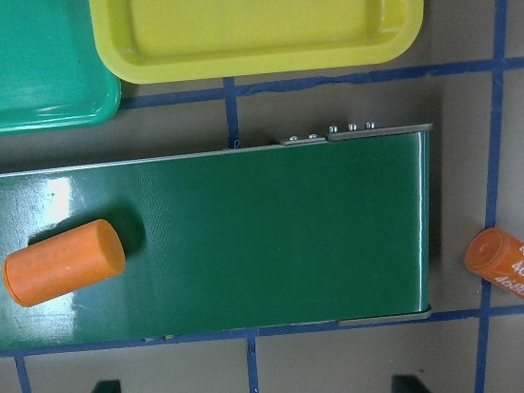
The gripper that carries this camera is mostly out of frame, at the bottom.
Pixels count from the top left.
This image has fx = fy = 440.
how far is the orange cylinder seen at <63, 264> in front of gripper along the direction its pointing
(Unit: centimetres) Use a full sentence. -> To be level with the orange cylinder seen at <63, 264>, the gripper must still advance 18.5 centimetres.
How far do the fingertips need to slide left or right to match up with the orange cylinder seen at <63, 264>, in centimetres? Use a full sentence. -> Laterally, the orange cylinder seen at <63, 264> lies away from the gripper tips by 13.5 centimetres left.
